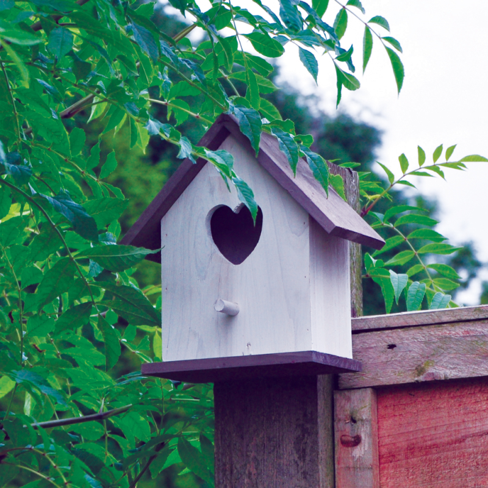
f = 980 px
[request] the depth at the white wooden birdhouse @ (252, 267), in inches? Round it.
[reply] 29in
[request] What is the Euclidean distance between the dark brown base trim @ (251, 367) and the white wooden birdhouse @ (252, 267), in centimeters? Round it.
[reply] 8cm
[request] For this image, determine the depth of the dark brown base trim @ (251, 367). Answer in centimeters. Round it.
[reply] 72cm
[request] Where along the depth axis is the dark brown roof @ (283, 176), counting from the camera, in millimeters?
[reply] 745mm
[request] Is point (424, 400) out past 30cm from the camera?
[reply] yes
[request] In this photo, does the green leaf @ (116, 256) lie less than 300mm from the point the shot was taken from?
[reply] no
